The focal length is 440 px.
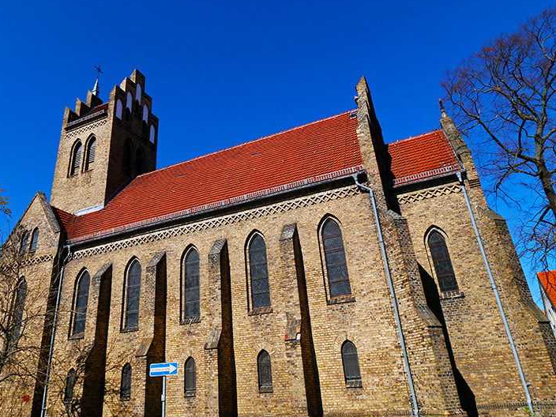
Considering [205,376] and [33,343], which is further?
[33,343]

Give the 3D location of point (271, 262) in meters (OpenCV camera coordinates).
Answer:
(-0.32, 2.14, 17.44)

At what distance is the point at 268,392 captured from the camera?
51.6 ft

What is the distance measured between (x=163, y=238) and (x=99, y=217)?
5991 millimetres

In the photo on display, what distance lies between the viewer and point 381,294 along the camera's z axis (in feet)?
50.4

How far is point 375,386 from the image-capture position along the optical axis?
14505 mm

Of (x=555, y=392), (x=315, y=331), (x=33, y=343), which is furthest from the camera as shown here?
(x=33, y=343)

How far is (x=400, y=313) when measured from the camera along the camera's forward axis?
14.7 metres

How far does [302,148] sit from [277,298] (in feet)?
24.9

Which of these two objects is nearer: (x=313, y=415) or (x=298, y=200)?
(x=313, y=415)

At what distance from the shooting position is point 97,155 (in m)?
27.2

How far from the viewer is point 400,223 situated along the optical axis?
15216mm

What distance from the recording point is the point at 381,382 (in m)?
14.5

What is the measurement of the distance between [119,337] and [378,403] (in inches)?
446

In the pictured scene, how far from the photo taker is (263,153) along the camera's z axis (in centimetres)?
2231

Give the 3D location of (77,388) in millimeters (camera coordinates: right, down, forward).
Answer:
(-8491, 7583, 18111)

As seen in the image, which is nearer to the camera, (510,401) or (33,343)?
(510,401)

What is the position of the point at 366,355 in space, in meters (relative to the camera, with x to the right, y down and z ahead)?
(2.84, 4.85, 14.90)

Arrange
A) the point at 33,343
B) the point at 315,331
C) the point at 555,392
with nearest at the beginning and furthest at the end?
the point at 555,392 → the point at 315,331 → the point at 33,343

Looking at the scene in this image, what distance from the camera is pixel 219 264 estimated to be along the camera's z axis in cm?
1781

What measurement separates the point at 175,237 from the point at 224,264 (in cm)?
319

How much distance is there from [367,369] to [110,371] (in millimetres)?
11107

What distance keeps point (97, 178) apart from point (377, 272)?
1883 centimetres
